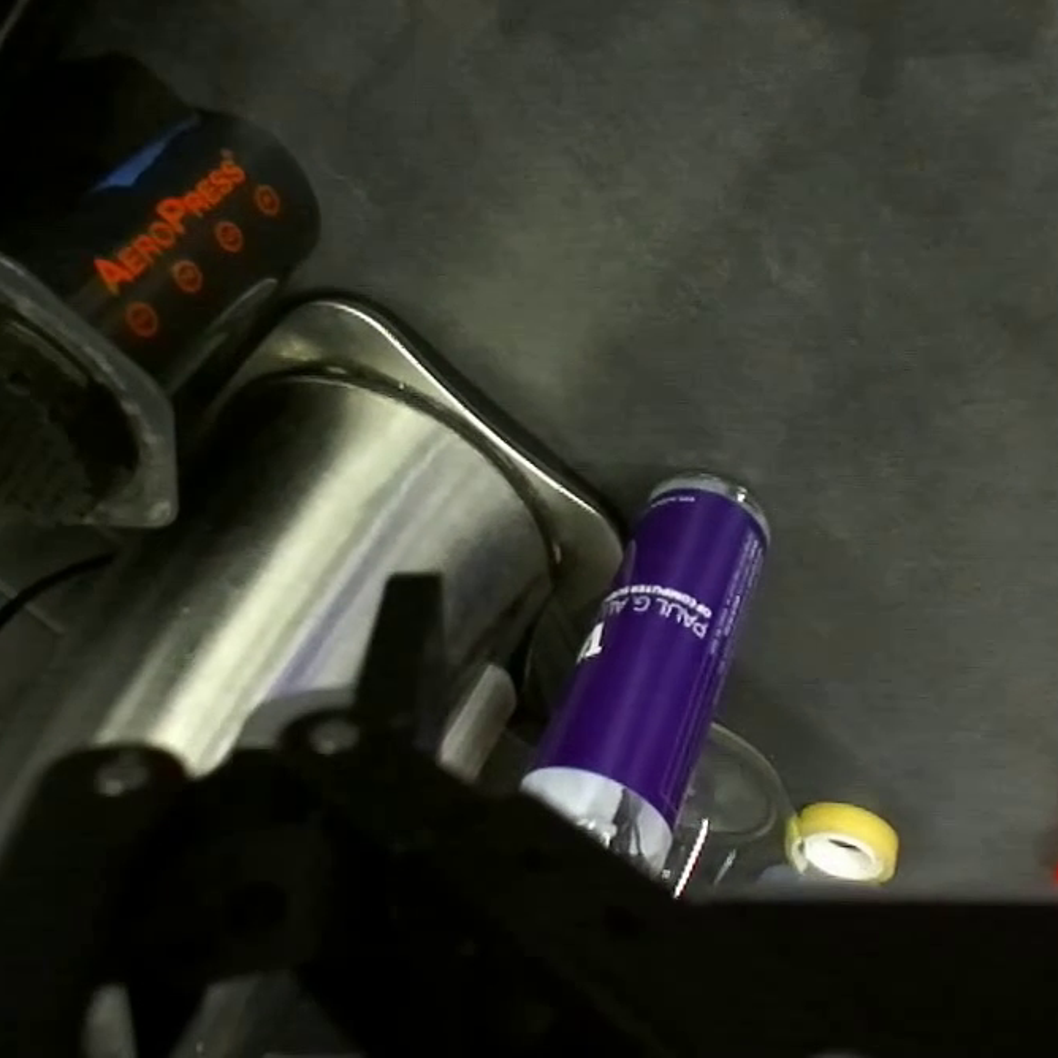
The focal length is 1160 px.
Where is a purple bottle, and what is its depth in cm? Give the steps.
Position in the image: (654, 646)
Edge pixels: (582, 646), (722, 687)
Size in pixels = sqrt((722 - 582)**2 + (687 - 646)**2) = 146 px
True size ~ 4.6 cm
Distance = focal length * true size / size in pixels = 1160 * 4.6 / 146 = 36.5 cm
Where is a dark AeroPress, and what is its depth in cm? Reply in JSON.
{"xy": [168, 244], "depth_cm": 35.2}
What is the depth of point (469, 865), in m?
0.09
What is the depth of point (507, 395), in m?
0.43
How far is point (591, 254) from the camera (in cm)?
37.7
